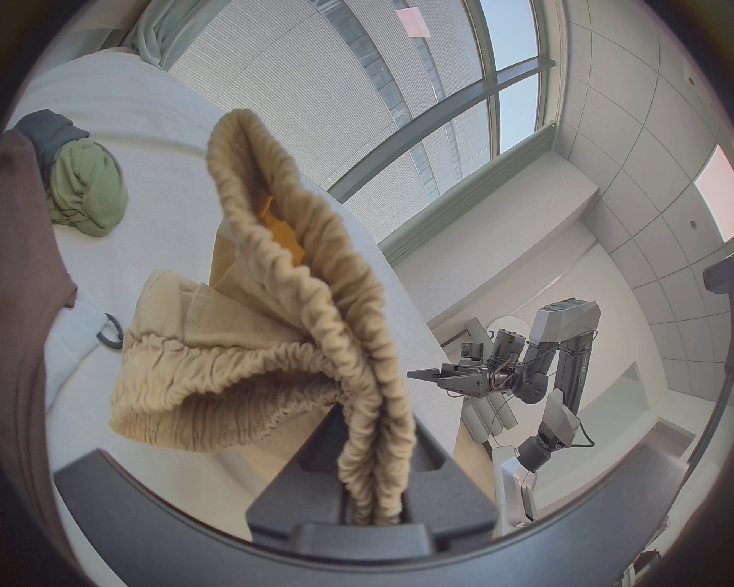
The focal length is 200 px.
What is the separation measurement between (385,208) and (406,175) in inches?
13.72

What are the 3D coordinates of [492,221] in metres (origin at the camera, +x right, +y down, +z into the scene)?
(1.377, -0.792, 1.857)

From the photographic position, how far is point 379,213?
1751 millimetres

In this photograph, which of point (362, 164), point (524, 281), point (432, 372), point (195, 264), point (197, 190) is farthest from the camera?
point (524, 281)

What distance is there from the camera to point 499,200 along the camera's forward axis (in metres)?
1.83

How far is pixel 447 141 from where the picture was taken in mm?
1335

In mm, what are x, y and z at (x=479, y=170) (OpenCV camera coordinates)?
(1106, -1201, 1573)

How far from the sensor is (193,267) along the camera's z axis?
182 mm

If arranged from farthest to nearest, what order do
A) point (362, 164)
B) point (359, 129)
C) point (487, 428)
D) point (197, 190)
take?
point (487, 428), point (362, 164), point (359, 129), point (197, 190)

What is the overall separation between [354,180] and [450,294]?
145.5 centimetres

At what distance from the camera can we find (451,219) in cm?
197.7

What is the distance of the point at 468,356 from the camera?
324 millimetres

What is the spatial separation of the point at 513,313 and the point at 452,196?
5.533ft

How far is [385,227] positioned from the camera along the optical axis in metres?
1.95

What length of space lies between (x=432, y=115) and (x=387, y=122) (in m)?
0.35

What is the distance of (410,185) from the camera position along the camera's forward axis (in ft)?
5.29

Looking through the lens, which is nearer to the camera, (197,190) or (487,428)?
(197,190)

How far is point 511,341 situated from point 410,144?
144.4cm

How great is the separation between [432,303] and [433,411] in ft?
5.55

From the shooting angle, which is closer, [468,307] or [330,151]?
[330,151]

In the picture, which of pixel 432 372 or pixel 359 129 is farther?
pixel 359 129

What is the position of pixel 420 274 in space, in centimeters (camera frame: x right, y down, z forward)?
(60.6, -21.5, 215.9)

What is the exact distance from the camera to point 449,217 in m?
1.93
